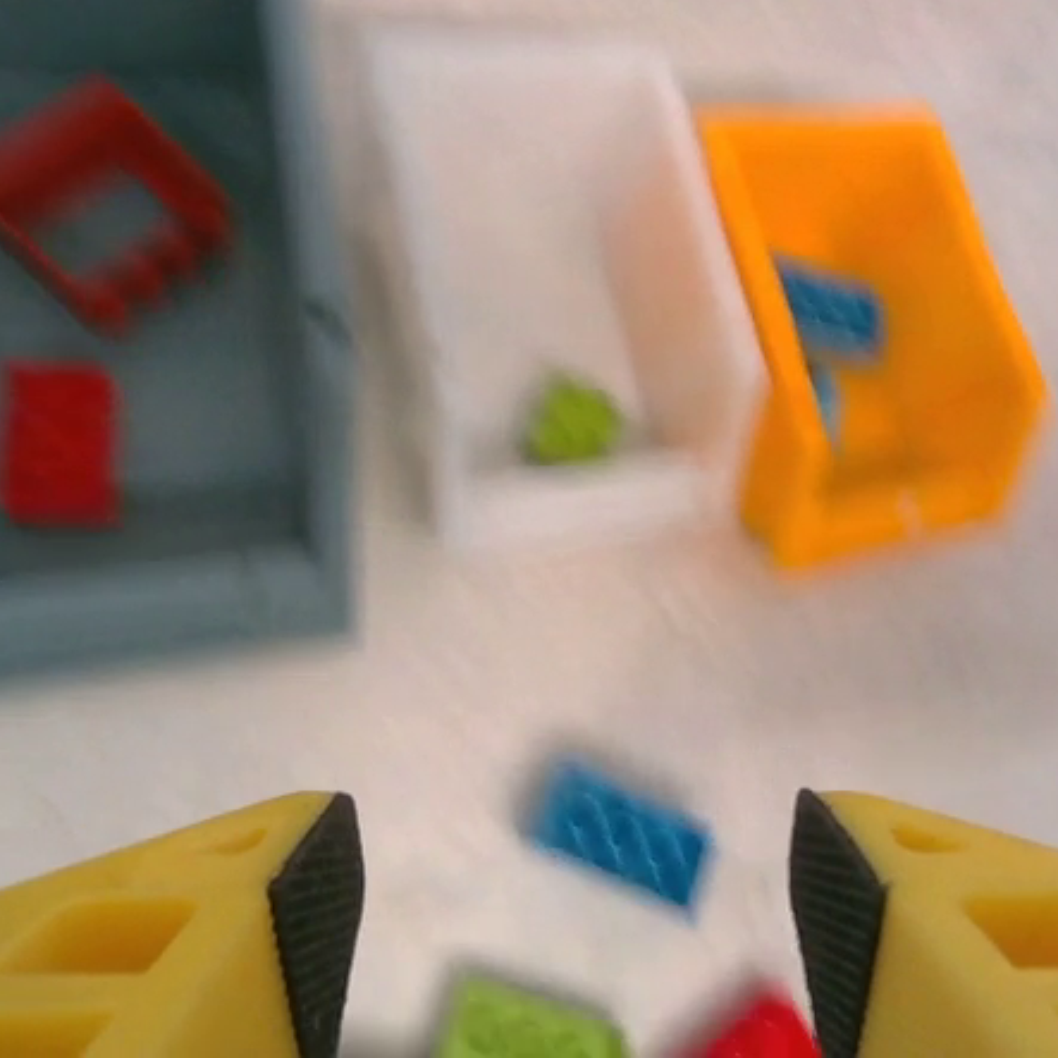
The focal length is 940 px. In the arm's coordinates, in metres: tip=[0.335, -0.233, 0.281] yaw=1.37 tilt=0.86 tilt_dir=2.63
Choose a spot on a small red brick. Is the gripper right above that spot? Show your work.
Small red brick: pixel (53, 440)
Going straight down, the gripper lands at: (321, 837)
Offset right in the image ≈ -0.099 m
Offset up in the image ≈ 0.122 m
Image right, in the arm's axes = (cos(yaw), sin(yaw)) = (cos(1.37), sin(1.37)) = (0.199, 0.980)
Image up, in the arm's axes = (-sin(yaw), cos(yaw)) = (-0.980, 0.199)
Move = offset right × image right + offset up × image up = -0.099 × (0.199, 0.980) + 0.122 × (-0.980, 0.199) = (-0.139, -0.073) m
Target = tip + move = (0.335, -0.233) + (-0.139, -0.073) = (0.196, -0.306) m
Distance to move = √((-0.139)² + (-0.073)²) = 0.157 m
Lined up (within 0.02 m)? 0.157 ≥ 0.02, so no
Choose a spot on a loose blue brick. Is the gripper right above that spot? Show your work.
Loose blue brick: pixel (617, 829)
Going straight down, the gripper lands at: (321, 837)
Offset right in the image ≈ 0.101 m
Offset up in the image ≈ 0.002 m
Image right, in the arm's axes = (cos(yaw), sin(yaw)) = (cos(1.37), sin(1.37)) = (0.199, 0.980)
Image up, in the arm's axes = (-sin(yaw), cos(yaw)) = (-0.980, 0.199)
Move = offset right × image right + offset up × image up = 0.101 × (0.199, 0.980) + 0.002 × (-0.980, 0.199) = (0.018, 0.099) m
Target = tip + move = (0.335, -0.233) + (0.018, 0.099) = (0.353, -0.134) m
Distance to move = √(0.018² + 0.099²) = 0.101 m
Lined up (within 0.02 m)? 0.101 ≥ 0.02, so no
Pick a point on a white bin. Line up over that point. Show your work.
White bin: pixel (512, 223)
Going straight down, the gripper lands at: (321, 837)
Offset right in the image ≈ 0.058 m
Offset up in the image ≈ 0.253 m
Image right, in the arm's axes = (cos(yaw), sin(yaw)) = (cos(1.37), sin(1.37)) = (0.199, 0.980)
Image up, in the arm's axes = (-sin(yaw), cos(yaw)) = (-0.980, 0.199)
Move = offset right × image right + offset up × image up = 0.058 × (0.199, 0.980) + 0.253 × (-0.980, 0.199) = (-0.236, 0.107) m
Target = tip + move = (0.335, -0.233) + (-0.236, 0.107) = (0.099, -0.126) m
Distance to move = √((-0.236)² + 0.107²) = 0.259 m
Lined up to begin with (within 0.02 m)? 0.259 ≥ 0.02, so no
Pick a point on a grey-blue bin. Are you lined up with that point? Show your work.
Grey-blue bin: pixel (309, 271)
Going straight down, the gripper lands at: (321, 837)
Offset right in the image ≈ -0.028 m
Offset up in the image ≈ 0.143 m
Image right, in the arm's axes = (cos(yaw), sin(yaw)) = (cos(1.37), sin(1.37)) = (0.199, 0.980)
Image up, in the arm's axes = (-sin(yaw), cos(yaw)) = (-0.980, 0.199)
Move = offset right × image right + offset up × image up = -0.028 × (0.199, 0.980) + 0.143 × (-0.980, 0.199) = (-0.146, 0.001) m
Target = tip + move = (0.335, -0.233) + (-0.146, 0.001) = (0.189, -0.232) m
Distance to move = √((-0.146)² + 0.001²) = 0.146 m
Lined up (within 0.02 m)? 0.146 ≥ 0.02, so no
